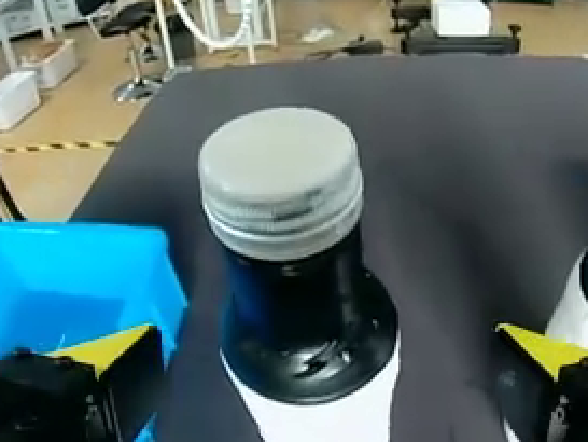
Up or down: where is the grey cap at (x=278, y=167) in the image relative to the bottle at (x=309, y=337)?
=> Up
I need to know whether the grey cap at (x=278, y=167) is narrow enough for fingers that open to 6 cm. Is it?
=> Yes
